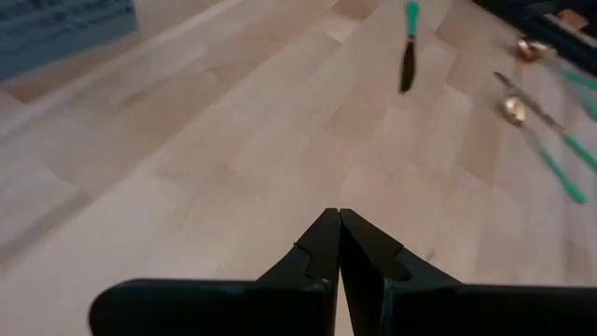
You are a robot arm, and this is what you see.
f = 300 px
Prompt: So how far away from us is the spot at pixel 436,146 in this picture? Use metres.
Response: About 0.336 metres.

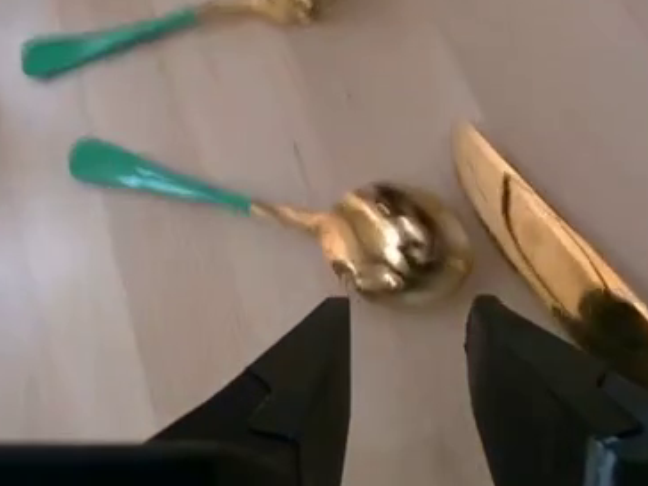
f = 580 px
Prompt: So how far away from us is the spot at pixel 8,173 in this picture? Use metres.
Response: About 0.262 metres.

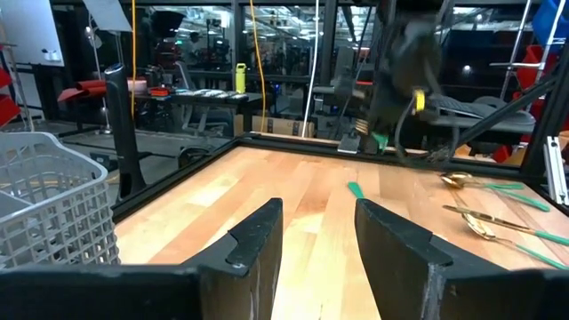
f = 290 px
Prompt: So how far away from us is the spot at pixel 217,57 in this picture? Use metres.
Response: About 3.447 metres.

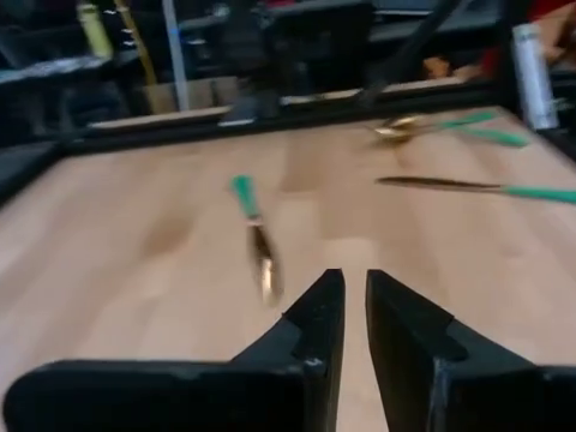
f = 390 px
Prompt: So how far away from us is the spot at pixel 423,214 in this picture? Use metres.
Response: About 0.373 metres.

